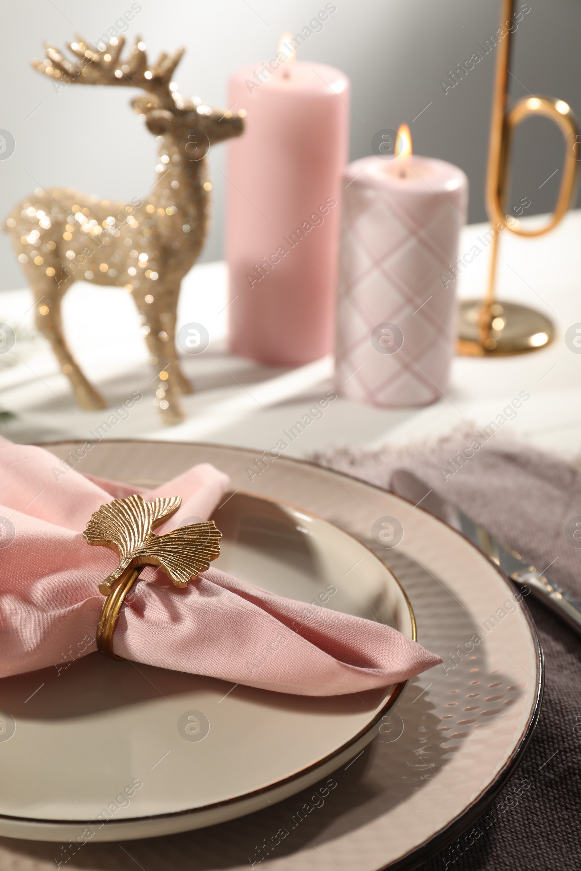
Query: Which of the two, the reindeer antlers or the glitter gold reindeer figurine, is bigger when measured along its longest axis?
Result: the glitter gold reindeer figurine
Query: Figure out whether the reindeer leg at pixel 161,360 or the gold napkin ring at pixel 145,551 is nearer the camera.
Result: the gold napkin ring
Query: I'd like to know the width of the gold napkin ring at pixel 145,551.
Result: 0.040 m
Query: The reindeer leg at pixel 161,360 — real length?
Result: 0.071 m
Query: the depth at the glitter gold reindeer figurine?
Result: 0.651 m
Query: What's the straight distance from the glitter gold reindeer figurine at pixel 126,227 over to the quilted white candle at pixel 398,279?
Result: 0.145 m
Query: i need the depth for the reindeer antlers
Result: 0.622 m
